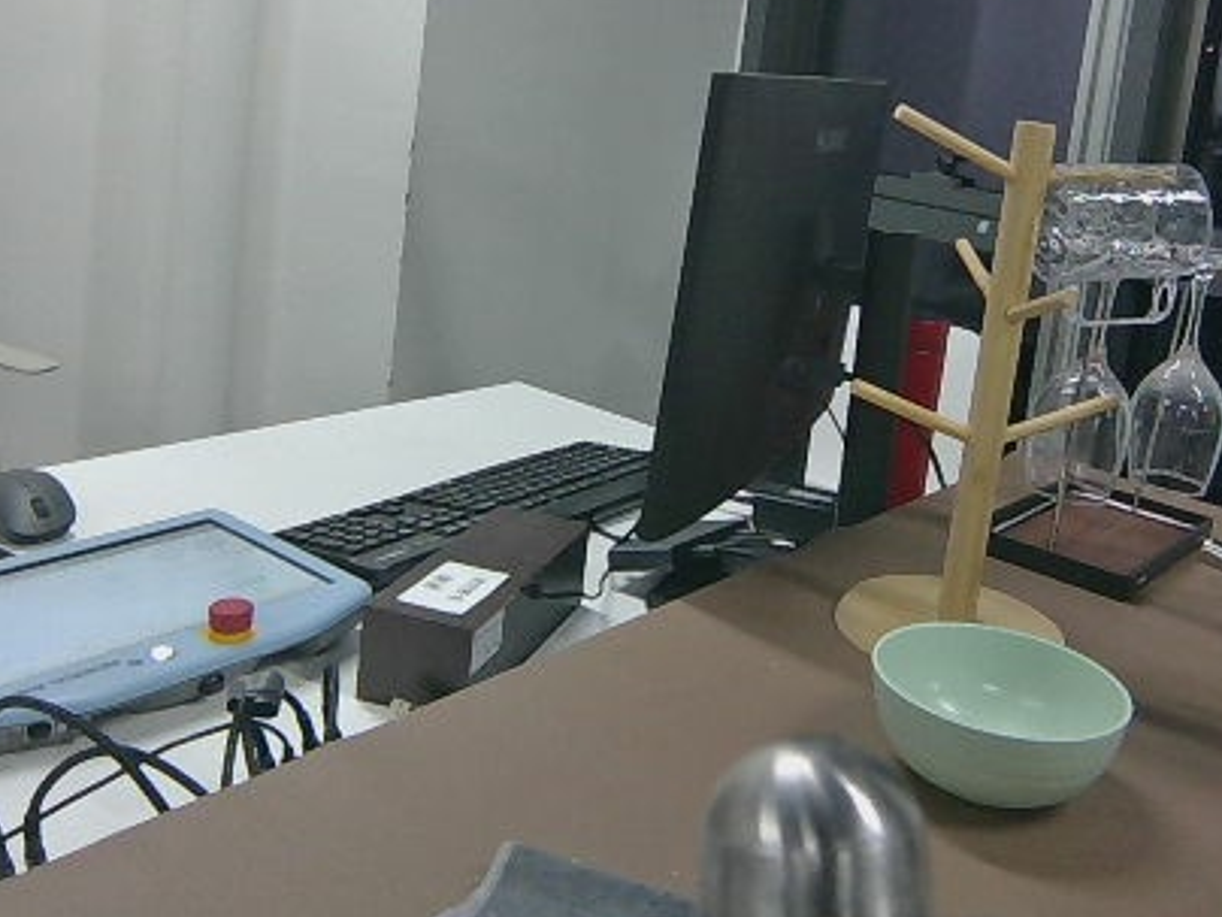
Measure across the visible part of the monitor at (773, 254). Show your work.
True size ≈ 32.2 cm
Endpoints: (733, 496), (803, 78)
Size in pixels = √((803 − 733)² + (496 − 78)²) = 424 px
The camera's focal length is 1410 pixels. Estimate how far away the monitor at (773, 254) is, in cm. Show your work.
Depth = focal length × true size / size in pixels = 1410 × 32.2 / 424 = 107.1 cm
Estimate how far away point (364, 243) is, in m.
2.452
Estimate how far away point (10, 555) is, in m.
1.095
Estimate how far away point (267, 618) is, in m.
0.971
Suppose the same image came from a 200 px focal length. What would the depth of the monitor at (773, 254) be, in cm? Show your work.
Depth = focal length × true size / size in pixels = 200 × 32.2 / 424 = 15.2 cm
